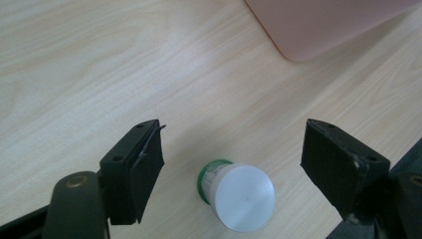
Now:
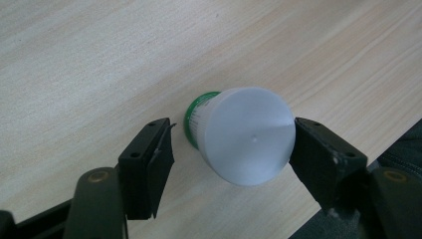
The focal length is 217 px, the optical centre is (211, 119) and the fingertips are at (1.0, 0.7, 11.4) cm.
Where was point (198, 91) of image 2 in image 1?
[208, 159]
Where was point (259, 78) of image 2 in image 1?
[252, 147]
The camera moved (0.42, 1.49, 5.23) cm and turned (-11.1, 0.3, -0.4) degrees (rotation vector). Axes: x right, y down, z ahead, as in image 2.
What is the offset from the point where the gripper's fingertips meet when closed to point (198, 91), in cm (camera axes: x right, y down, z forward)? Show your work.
In image 1: (208, 159)
Lens distortion: small
Without the rotation = (208, 159) rotated by (11.1, -0.3, 0.4) degrees = (207, 116)
Shift in y = 116 - 91 = 25 px
Pixels from centre = 116 - 119 = -3 px
Depth = (focal length * move down - pixels from centre * move ahead) / shift = (217 * 1.49 - (-3) * 5.23) / 25 = (323.33 - (-15.69)) / 25 = 339.02 / 25 = 13.6 cm
Right of the camera = (x - centre x) * depth / focal length = (198 - 211) * 13.6 / 217 = -0.8 cm
Down from the camera = (y - centre y) * depth / focal length = (91 - 119) * 13.6 / 217 = -1.8 cm
From the fingertips = (right, down, depth) - fingertips = (-0.8, -1.8, 13.6) - (1.0, 0.7, 11.4) = (-1.8, -2.5, 2.2) cm
If I closed now, would that point be between the fingertips? no
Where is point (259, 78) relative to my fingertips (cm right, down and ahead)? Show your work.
In image 1: (252, 147)
Lens distortion: small
Without the rotation = (252, 147) rotated by (11.1, -0.3, 0.4) degrees = (251, 105)
Shift in y = 105 - 78 = 27 px
Pixels from centre = 105 - 119 = -14 px
Depth = (focal length * move down - pixels from centre * move ahead) / shift = (217 * 1.49 - (-14) * 5.23) / 27 = (323.33 - (-73.22)) / 27 = 396.55 / 27 = 14.7 cm
Right of the camera = (x - centre x) * depth / focal length = (259 - 211) * 14.7 / 217 = 3.3 cm
Down from the camera = (y - centre y) * depth / focal length = (78 - 119) * 14.7 / 217 = -2.8 cm
From the fingertips = (right, down, depth) - fingertips = (3.3, -2.8, 14.7) - (1.0, 0.7, 11.4) = (2.3, -3.5, 3.3) cm
If I closed now, would that point be between the fingertips? no
